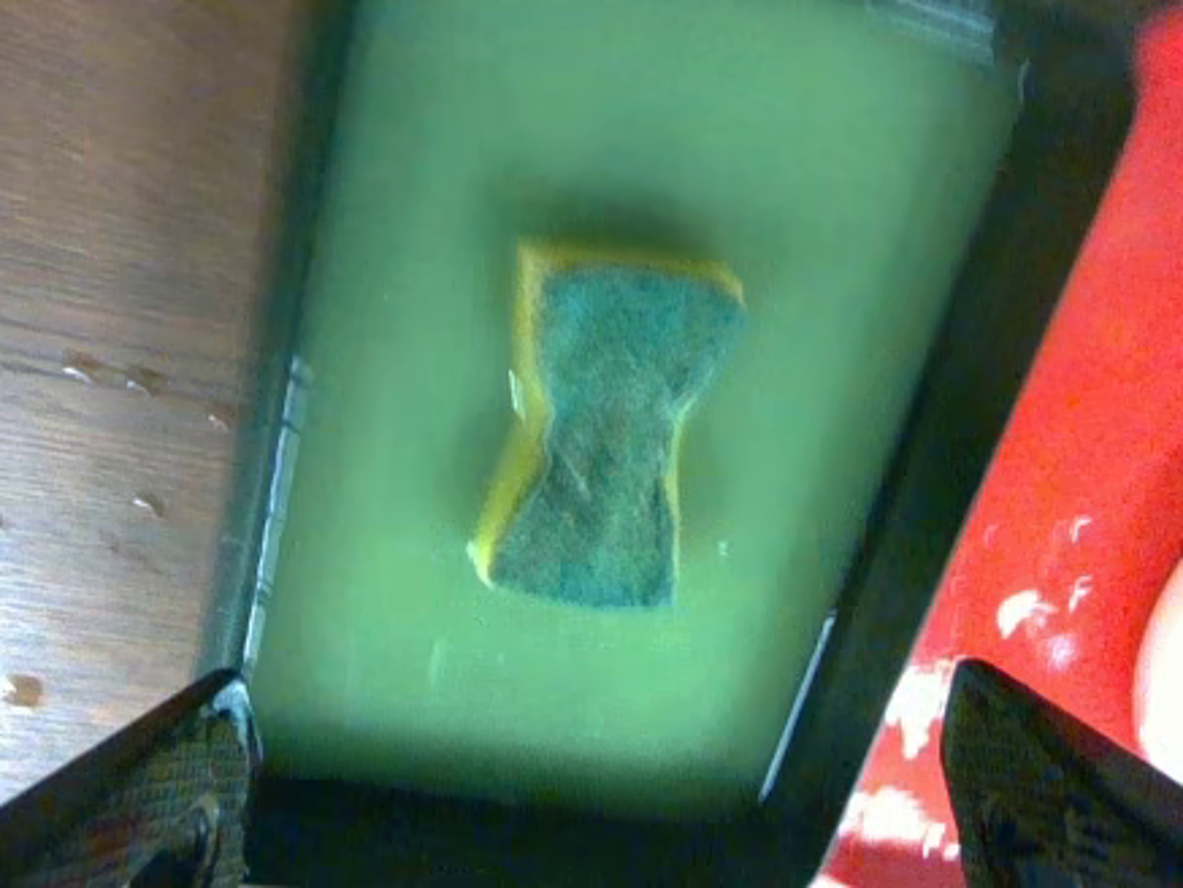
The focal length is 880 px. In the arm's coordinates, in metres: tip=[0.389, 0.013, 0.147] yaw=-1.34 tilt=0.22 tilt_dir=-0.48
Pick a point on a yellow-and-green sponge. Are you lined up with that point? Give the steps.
Yellow-and-green sponge: at (605, 429)
Spot straight below the gripper: (526, 382)
Gap right in the image ≈ 0.020 m
Gap up in the image ≈ -0.011 m
Image right, in the arm's axes = (cos(yaw), sin(yaw)) = (cos(-1.34), sin(-1.34)) = (0.229, -0.973)
Image up, in the arm's axes = (-sin(yaw), cos(yaw)) = (0.973, 0.229)
Move = gap right * image right + gap up * image up = 0.020 * (0.229, -0.973) + (-0.011) * (0.973, 0.229) = (-0.006, -0.022) m
Goal = tip + move = (0.389, 0.013) + (-0.006, -0.022) = (0.383, -0.009) m
Distance to move = sqrt((-0.006)^2 + (-0.022)^2) = 0.023 m
Lined up (within 0.02 m)? 0.023 >= 0.02, so no
